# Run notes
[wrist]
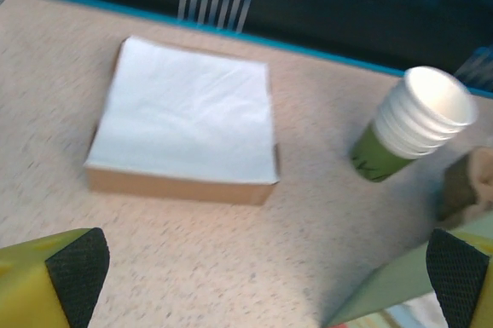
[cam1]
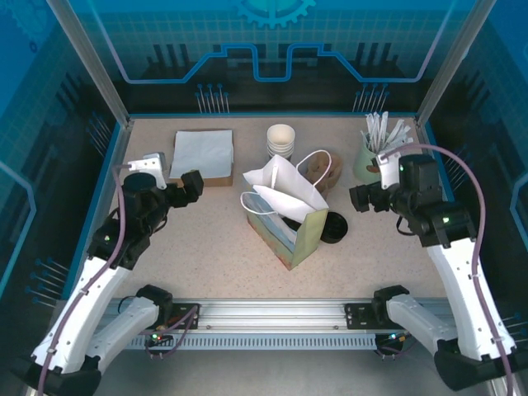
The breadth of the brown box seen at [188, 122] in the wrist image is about eight inches.
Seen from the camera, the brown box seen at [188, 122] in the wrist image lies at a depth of sixteen inches.
